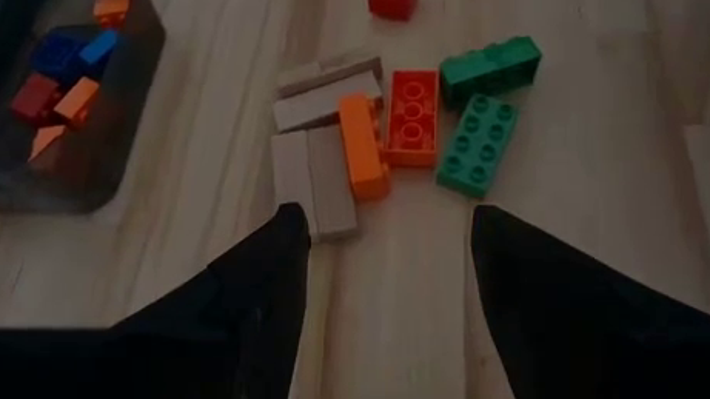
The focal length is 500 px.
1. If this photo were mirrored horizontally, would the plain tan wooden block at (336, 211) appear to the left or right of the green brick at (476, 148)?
right
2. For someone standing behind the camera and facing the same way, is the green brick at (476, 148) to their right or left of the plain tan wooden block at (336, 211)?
right
